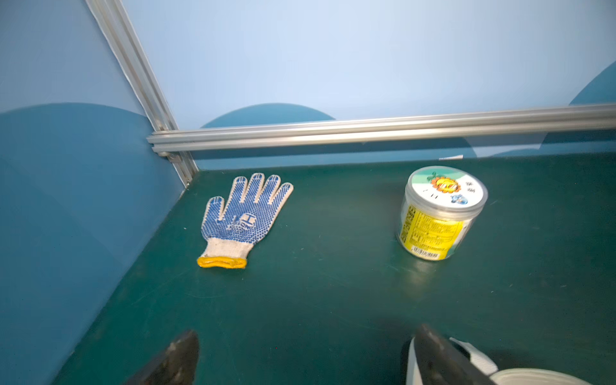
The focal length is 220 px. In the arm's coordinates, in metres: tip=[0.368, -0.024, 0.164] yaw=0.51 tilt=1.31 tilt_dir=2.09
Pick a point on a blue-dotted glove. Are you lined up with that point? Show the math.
Blue-dotted glove: pixel (243, 216)
Where the gripper would land if lowered vertically: below the image
Error right in the image ≈ -0.107 m
Error up in the image ≈ 0.213 m
Image right, in the arm's axes = (cos(yaw), sin(yaw)) = (cos(0.51), sin(0.51)) = (0.873, 0.488)
Image up, in the arm's axes = (-sin(yaw), cos(yaw)) = (-0.488, 0.873)
Move = error right * image right + error up * image up = -0.107 * (0.873, 0.488) + 0.213 * (-0.488, 0.873) = (-0.197, 0.134) m
Goal = tip + move = (0.368, -0.024) + (-0.197, 0.134) = (0.171, 0.110) m
Distance to move = sqrt((-0.197)^2 + 0.134^2) = 0.238 m
Lined up (within 0.02 m)? 0.238 >= 0.02, so no
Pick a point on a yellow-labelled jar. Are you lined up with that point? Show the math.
Yellow-labelled jar: pixel (440, 213)
Where the gripper would land if lowered vertically: below the image
Error right in the image ≈ 0.138 m
Error up in the image ≈ 0.123 m
Image right, in the arm's axes = (cos(yaw), sin(yaw)) = (cos(0.51), sin(0.51)) = (0.873, 0.488)
Image up, in the arm's axes = (-sin(yaw), cos(yaw)) = (-0.488, 0.873)
Move = error right * image right + error up * image up = 0.138 * (0.873, 0.488) + 0.123 * (-0.488, 0.873) = (0.060, 0.175) m
Goal = tip + move = (0.368, -0.024) + (0.060, 0.175) = (0.428, 0.151) m
Distance to move = sqrt(0.060^2 + 0.175^2) = 0.185 m
Lined up (within 0.02 m)? 0.185 >= 0.02, so no
